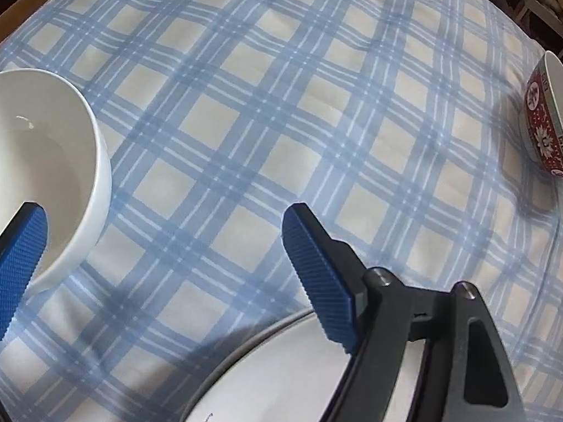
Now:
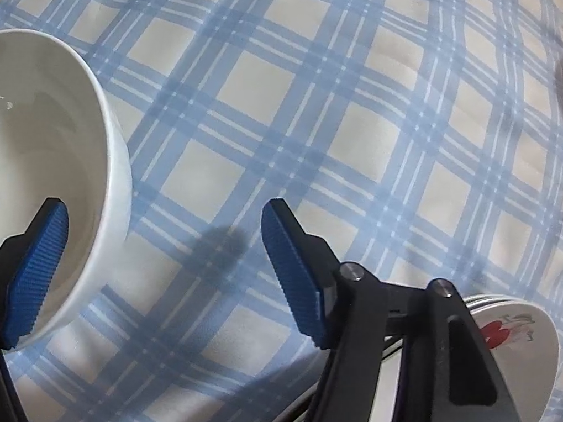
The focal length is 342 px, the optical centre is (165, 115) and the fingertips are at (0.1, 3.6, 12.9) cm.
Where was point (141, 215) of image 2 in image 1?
[118, 212]
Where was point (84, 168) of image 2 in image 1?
[78, 177]
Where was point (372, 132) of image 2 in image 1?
[296, 158]
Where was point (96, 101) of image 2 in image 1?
[90, 125]
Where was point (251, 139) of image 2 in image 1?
[202, 159]
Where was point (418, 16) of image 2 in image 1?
[353, 65]
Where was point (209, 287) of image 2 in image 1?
[165, 267]
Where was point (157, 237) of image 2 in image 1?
[127, 228]
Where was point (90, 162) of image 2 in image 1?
[82, 173]
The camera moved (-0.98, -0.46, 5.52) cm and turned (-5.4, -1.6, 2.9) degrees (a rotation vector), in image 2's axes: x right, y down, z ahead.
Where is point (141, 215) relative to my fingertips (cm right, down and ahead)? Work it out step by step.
Same point in image 1: (118, 212)
Lens distortion: small
Corrected for the turn = (118, 212) rotated by (5.4, 1.6, -2.9) degrees = (133, 180)
Shift in y = 180 - 215 = -35 px
Pixels from centre = 180 - 115 = 65 px
Depth = (focal length × move down - pixels from centre × move ahead) / shift = (342 × (-0.46) - 65 × 5.52) / (-35) = (-157.32 - 358.8) / (-35) = -516.12 / (-35) = 14.7 cm
Right of the camera ≈ -1.1 cm
Down from the camera ≈ 4.5 cm
From the fingertips = (right, down, depth) - fingertips = (-1.1, 4.5, 14.7) - (0.1, 3.6, 12.9) = (-1.2, 0.9, 1.8) cm
Would closing now pinch that exact spot? no
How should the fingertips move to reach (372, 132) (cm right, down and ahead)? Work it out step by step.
Same point in image 1: (296, 158)
Lens distortion: too large to triangulate
Estimated depth ≈ 13.4 cm
Right of the camera ≈ 9.4 cm
Down from the camera ≈ 0.8 cm
From the fingertips = (right, down, depth) - fingertips = (9.4, 0.8, 13.4) - (0.1, 3.6, 12.9) = (9.3, -2.8, 0.5) cm
Would closing now pinch that exact spot? no
